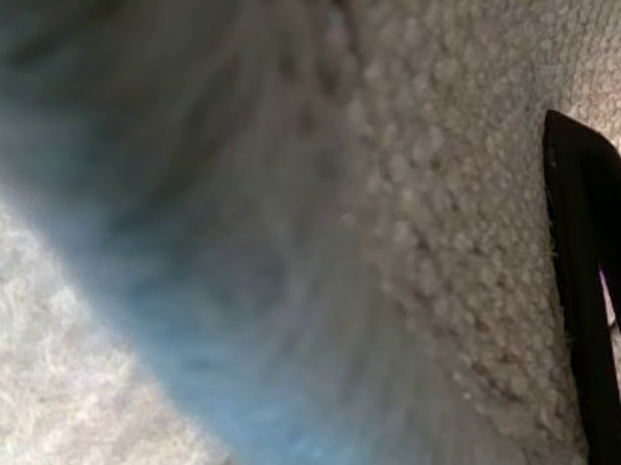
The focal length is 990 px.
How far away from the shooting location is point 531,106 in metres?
0.11

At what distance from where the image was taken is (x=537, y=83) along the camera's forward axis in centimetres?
11.1

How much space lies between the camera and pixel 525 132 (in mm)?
107

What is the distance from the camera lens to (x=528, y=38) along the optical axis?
10.8cm

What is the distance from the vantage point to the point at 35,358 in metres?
0.36

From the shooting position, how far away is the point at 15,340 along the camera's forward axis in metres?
0.35

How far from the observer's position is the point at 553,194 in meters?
0.10
